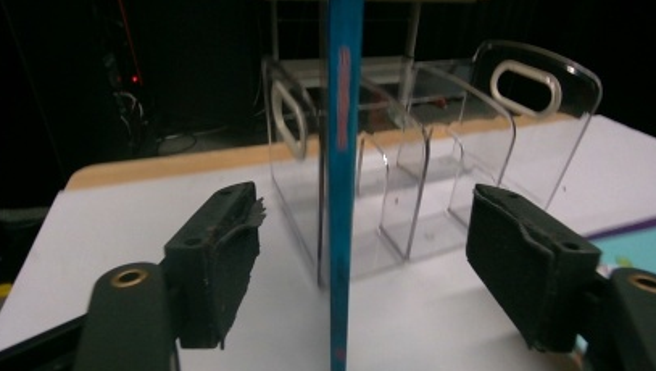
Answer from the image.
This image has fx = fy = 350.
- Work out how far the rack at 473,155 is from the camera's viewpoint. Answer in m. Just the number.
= 0.305
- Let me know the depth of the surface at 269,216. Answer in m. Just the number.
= 0.347
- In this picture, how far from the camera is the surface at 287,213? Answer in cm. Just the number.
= 34.4
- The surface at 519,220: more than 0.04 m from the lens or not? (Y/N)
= Y
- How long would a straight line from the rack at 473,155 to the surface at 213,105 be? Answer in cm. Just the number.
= 163.7
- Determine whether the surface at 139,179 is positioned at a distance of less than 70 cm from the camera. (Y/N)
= Y
